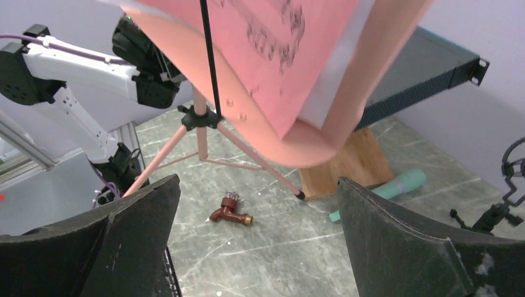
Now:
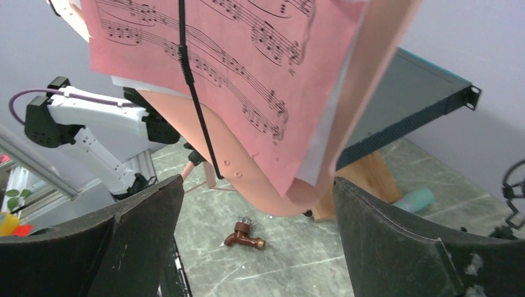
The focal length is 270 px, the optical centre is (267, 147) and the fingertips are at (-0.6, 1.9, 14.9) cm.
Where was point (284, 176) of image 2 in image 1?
[286, 113]
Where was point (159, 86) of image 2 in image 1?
[150, 7]
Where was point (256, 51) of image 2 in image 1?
out of view
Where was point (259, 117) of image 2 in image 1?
[266, 40]
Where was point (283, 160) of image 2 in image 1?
[287, 93]
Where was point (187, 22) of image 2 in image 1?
out of view
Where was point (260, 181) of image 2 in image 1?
[261, 123]
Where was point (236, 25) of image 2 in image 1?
out of view
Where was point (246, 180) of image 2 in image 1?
[248, 123]
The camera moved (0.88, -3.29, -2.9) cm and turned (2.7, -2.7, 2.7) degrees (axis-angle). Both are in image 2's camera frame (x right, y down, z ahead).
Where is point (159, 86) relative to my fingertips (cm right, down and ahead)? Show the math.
Same point in image 1: (150, 7)
Lens distortion: small
Without the rotation = (150, 7) rotated by (-2.7, 2.7, -2.7) degrees = (161, 30)
Shift in y = 30 - 86 = -56 px
Pixels from centre = 30 - 147 = -117 px
Depth = (focal length * move down - pixels from centre * move ahead) / shift = (270 * (-3.29) - (-117) * (-2.9)) / (-56) = (-888.3 - 339.3) / (-56) = -1227.6 / (-56) = 21.9 cm
Right of the camera = (x - centre x) * depth / focal length = (159 - 267) * 21.9 / 270 = -8.8 cm
Down from the camera = (y - centre y) * depth / focal length = (86 - 147) * 21.9 / 270 = -4.9 cm
From the fingertips = (right, down, depth) - fingertips = (-8.8, -4.9, 21.9) - (-0.6, 1.9, 14.9) = (-8.2, -6.8, 7.0) cm
Would closing now pinch that exact spot? no
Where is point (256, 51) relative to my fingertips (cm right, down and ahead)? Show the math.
Same point in image 1: out of view, so can't triangulate
Depth by eye ~ 13.7 cm
Right of the camera = (x - centre x) * depth / focal length = (256 - 267) * 13.7 / 270 = -0.6 cm
Down from the camera = (y - centre y) * depth / focal length = (51 - 147) * 13.7 / 270 = -4.9 cm
From the fingertips = (right, down, depth) - fingertips = (-0.6, -4.9, 13.7) - (-0.6, 1.9, 14.9) = (0.0, -6.8, -1.2) cm
Would closing now pinch that exact spot? no
